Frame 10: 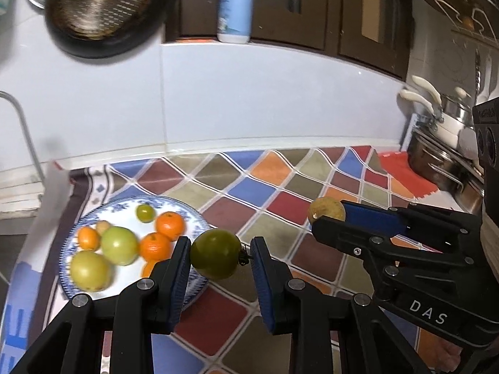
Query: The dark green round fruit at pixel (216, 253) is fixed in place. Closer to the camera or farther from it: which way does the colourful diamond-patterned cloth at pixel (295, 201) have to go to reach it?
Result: closer
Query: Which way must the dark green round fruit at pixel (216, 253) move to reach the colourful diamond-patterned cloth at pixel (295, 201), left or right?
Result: right
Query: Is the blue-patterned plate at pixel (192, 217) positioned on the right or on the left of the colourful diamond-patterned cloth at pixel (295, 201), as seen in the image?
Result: left
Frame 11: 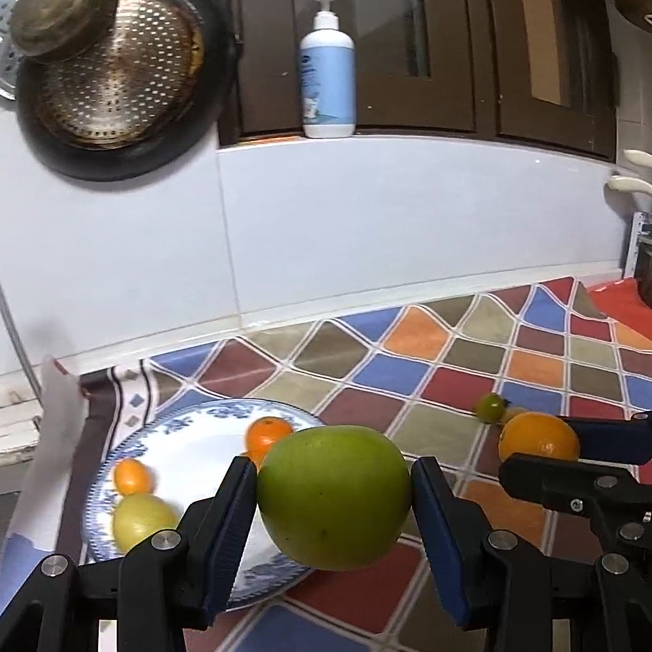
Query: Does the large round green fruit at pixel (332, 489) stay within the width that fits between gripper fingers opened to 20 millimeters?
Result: no
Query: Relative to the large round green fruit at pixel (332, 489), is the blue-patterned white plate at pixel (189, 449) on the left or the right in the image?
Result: left
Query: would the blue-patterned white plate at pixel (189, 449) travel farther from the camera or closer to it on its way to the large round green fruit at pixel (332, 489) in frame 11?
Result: closer
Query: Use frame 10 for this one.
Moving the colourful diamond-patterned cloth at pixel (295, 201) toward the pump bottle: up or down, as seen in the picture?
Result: up
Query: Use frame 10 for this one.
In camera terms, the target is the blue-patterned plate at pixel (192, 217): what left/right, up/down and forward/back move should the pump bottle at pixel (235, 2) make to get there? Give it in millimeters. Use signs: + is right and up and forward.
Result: [-66, -357, 35]
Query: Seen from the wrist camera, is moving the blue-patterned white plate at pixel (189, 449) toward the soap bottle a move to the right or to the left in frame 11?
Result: right
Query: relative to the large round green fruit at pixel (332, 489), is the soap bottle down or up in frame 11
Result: up
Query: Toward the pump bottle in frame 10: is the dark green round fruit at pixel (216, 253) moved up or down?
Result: up
